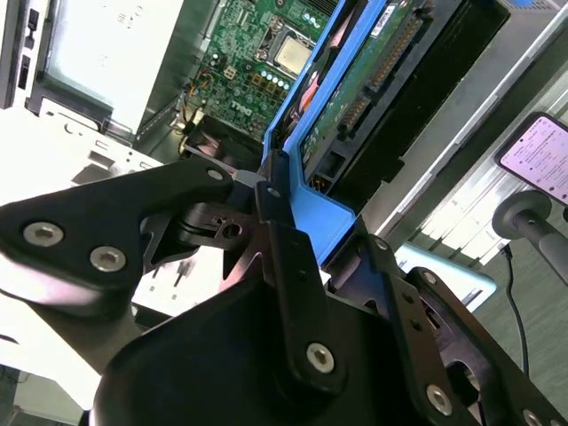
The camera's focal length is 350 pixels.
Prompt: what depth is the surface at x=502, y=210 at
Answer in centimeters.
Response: 50.8

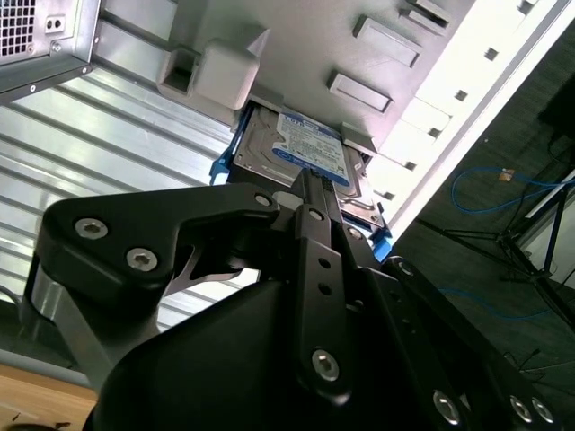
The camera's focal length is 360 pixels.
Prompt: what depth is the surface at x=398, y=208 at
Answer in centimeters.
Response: 39.3

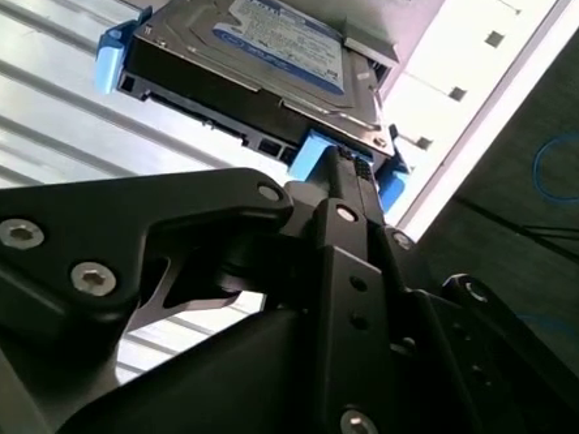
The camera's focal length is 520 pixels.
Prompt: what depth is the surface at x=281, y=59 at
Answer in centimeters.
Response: 21.2

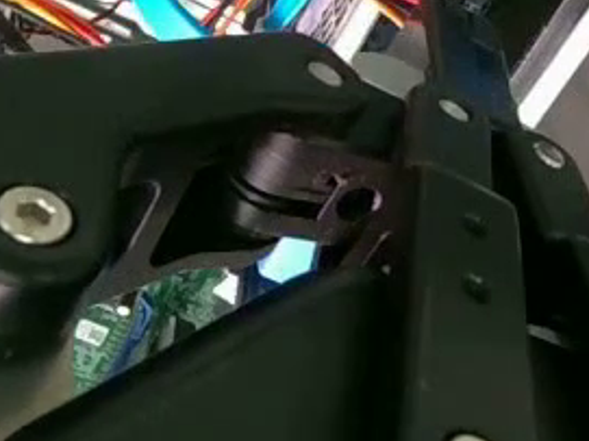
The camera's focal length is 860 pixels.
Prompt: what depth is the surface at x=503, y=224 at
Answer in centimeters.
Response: 9.5

